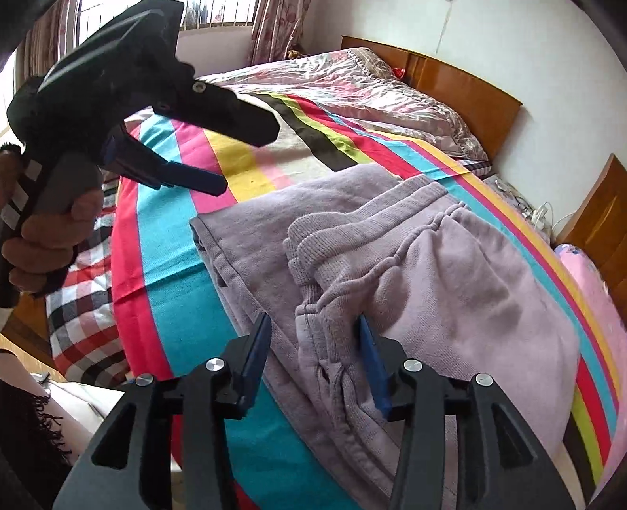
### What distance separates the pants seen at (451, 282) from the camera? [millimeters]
approx. 142 mm

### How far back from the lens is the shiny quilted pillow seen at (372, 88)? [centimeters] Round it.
approx. 118 cm

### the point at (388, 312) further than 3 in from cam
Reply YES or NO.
YES

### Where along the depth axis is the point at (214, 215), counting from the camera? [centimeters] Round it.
approx. 18 cm

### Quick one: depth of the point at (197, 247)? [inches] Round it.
approx. 7 in

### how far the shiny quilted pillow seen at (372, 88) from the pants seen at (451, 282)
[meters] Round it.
approx. 1.46 m

